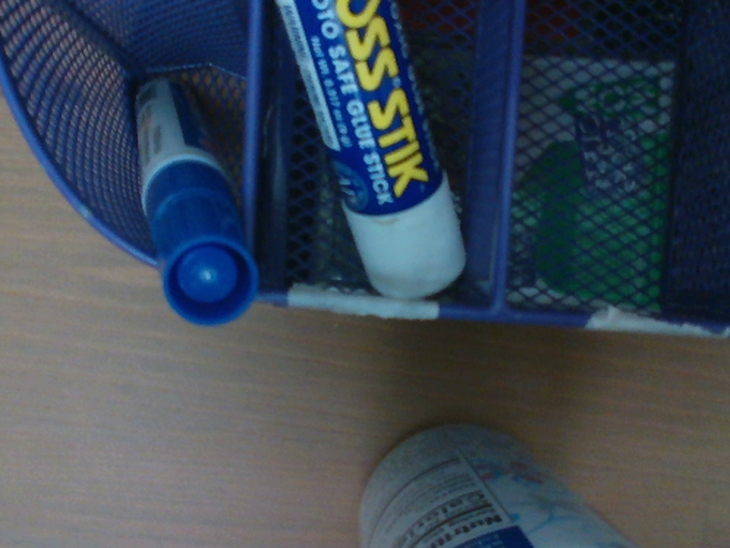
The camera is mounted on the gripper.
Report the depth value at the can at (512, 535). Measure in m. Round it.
0.16 m
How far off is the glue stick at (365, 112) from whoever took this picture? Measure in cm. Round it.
15 cm
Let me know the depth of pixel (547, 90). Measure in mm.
225 mm
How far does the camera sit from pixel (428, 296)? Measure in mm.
173 mm
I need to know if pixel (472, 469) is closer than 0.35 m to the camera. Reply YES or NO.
YES
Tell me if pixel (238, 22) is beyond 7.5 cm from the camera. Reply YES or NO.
YES
